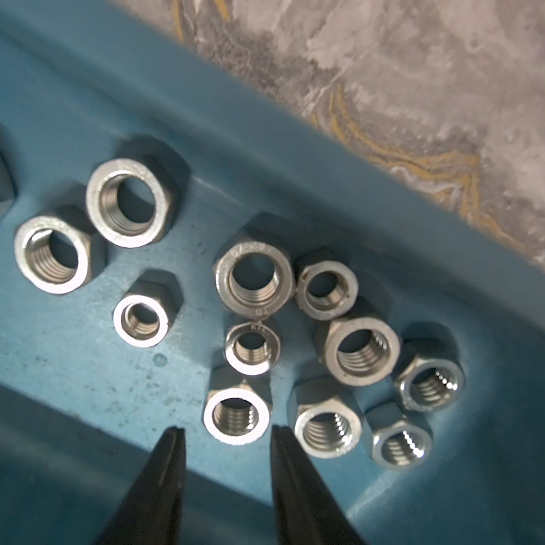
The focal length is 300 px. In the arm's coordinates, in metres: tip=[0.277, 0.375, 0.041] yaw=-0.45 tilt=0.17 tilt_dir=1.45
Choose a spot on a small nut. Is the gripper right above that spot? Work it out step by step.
Small nut: pixel (237, 411)
Going straight down, the gripper lands at: (236, 390)
Offset right in the picture ≈ 0.001 m
Offset up in the picture ≈ -0.009 m
Picture right, in the arm's axes = (cos(yaw), sin(yaw)) = (cos(-0.45), sin(-0.45)) = (0.900, -0.435)
Picture up, in the arm's axes = (-sin(yaw), cos(yaw)) = (0.435, 0.900)
Move = offset right · picture right + offset up · picture up = 0.001 · (0.900, -0.435) + (-0.009) · (0.435, 0.900) = (-0.003, -0.009) m
Goal = tip + move = (0.277, 0.375) + (-0.003, -0.009) = (0.274, 0.366) m
Distance to move = √((-0.003)² + (-0.009)²) = 0.009 m
Lined up (within 0.02 m)? 0.009 < 0.02, so yes
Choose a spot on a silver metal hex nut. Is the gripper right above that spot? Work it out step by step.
Silver metal hex nut: pixel (128, 233)
Going straight down, the gripper lands at: (236, 390)
Offset right in the picture ≈ -0.033 m
Offset up in the picture ≈ 0.059 m
Picture right, in the arm's axes = (cos(yaw), sin(yaw)) = (cos(-0.45), sin(-0.45)) = (0.900, -0.435)
Picture up, in the arm's axes = (-sin(yaw), cos(yaw)) = (0.435, 0.900)
Move = offset right · picture right + offset up · picture up = -0.033 · (0.900, -0.435) + 0.059 · (0.435, 0.900) = (-0.004, 0.067) m
Goal = tip + move = (0.277, 0.375) + (-0.004, 0.067) = (0.273, 0.442) m
Distance to move = √((-0.004)² + 0.067²) = 0.067 m
Lined up (within 0.02 m)? 0.067 ≥ 0.02, so no
